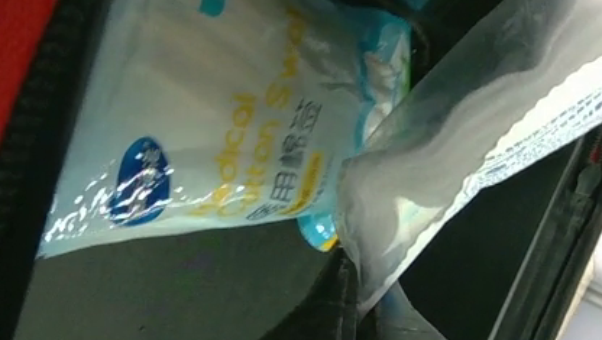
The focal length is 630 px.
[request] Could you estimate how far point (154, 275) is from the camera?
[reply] Somewhere near 198 millimetres.
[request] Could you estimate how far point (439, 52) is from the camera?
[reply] Somewhere near 255 millimetres.
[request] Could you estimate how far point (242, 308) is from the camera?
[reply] Somewhere near 240 millimetres.
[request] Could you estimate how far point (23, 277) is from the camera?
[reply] Somewhere near 75 millimetres.
